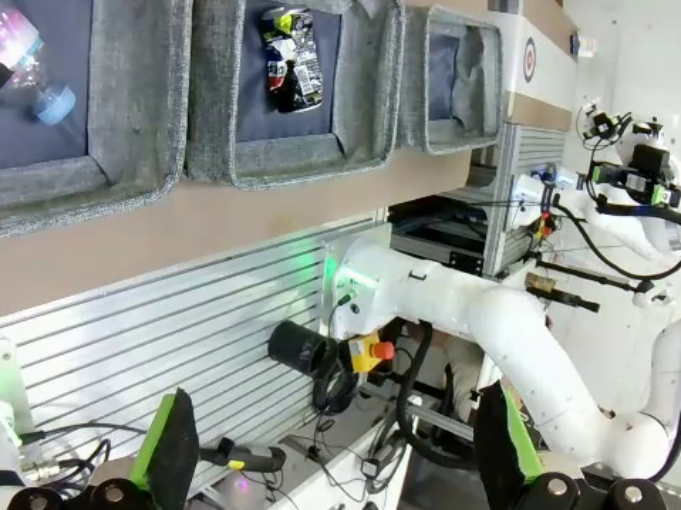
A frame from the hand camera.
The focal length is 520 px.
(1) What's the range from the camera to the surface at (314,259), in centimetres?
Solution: In camera coordinates, the surface at (314,259) has a depth of 95.9 centimetres.
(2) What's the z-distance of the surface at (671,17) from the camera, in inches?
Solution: The surface at (671,17) is at a depth of 104.8 inches.
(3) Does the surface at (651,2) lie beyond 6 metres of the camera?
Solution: No.
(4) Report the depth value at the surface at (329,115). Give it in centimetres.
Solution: In this image, the depth of the surface at (329,115) is roughly 64.4 centimetres.
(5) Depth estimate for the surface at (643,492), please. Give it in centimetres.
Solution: In camera coordinates, the surface at (643,492) has a depth of 9.0 centimetres.
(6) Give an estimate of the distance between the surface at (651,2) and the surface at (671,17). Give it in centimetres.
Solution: The distance separating the surface at (651,2) and the surface at (671,17) is roughly 16.9 centimetres.
